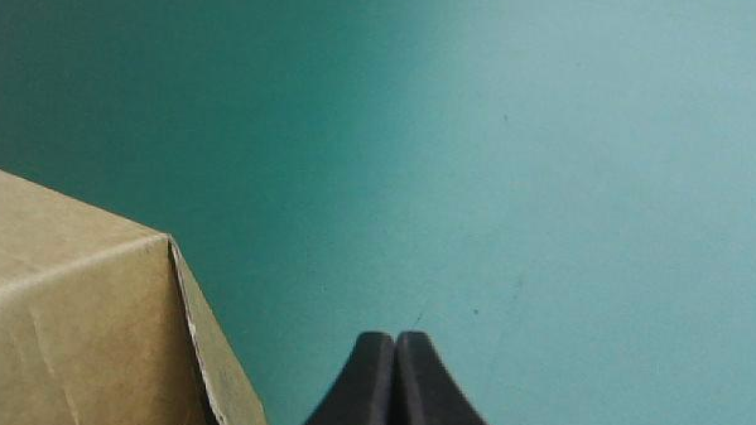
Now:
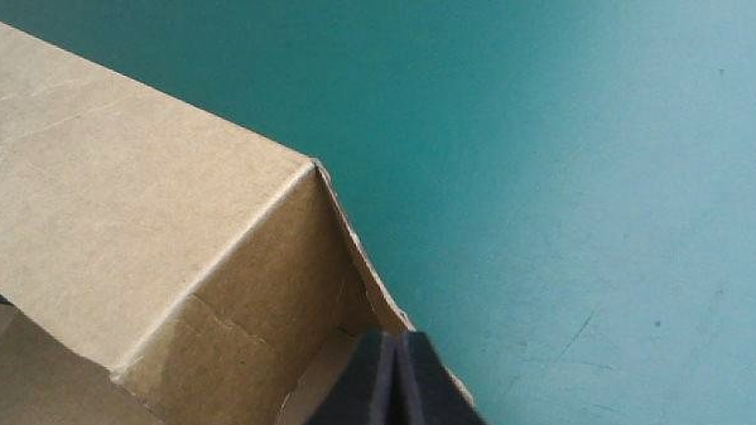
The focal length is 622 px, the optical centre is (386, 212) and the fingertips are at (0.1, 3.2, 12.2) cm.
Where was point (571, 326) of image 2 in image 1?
[407, 321]
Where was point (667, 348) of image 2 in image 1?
[485, 331]
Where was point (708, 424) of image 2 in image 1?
[523, 389]
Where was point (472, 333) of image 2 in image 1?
[321, 338]
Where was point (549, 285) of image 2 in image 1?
[386, 289]
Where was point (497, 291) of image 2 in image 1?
[342, 299]
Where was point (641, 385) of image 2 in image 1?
[468, 363]
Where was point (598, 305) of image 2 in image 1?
[428, 302]
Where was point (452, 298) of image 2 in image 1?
[301, 309]
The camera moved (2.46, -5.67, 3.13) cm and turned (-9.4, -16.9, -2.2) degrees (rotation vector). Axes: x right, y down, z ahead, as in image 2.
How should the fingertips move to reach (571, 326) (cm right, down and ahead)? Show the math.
Same point in image 1: (407, 321)
Lens distortion: small
With the camera's turn undone = (407, 321) rotated by (9.4, 16.9, 2.2) degrees = (594, 225)
Shift in y = 225 - 326 = -101 px
Pixels from centre = 225 - 212 = 13 px
Depth = (focal length · move down - pixels from centre · move ahead) / shift = (622 · (-5.67) - 13 · 3.13) / (-101) = (-3526.74 - 40.69) / (-101) = -3567.43 / (-101) = 35.3 cm
Right of the camera = (x - centre x) · depth / focal length = (571 - 386) · 35.3 / 622 = 10.5 cm
Down from the camera = (y - centre y) · depth / focal length = (326 - 212) · 35.3 / 622 = 6.5 cm
Offset = (right, down, depth) - fingertips = (10.5, 6.5, 35.3) - (0.1, 3.2, 12.2) = (10.4, 3.3, 23.1) cm
Between the fingers? no
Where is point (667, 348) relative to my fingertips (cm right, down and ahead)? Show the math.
Same point in image 1: (485, 331)
Lens distortion: small
With the camera's turn undone = (485, 331) rotated by (9.4, 16.9, 2.2) degrees = (682, 241)
Shift in y = 241 - 348 = -107 px
Pixels from centre = 241 - 212 = 29 px
Depth = (focal length · move down - pixels from centre · move ahead) / shift = (622 · (-5.67) - 29 · 3.13) / (-107) = (-3526.74 - 90.77) / (-107) = -3617.51 / (-107) = 33.8 cm
Right of the camera ≈ 15.1 cm
Down from the camera ≈ 7.3 cm
Offset = (right, down, depth) - fingertips = (15.1, 7.3, 33.8) - (0.1, 3.2, 12.2) = (15.0, 4.1, 21.6) cm
Between the fingers? no
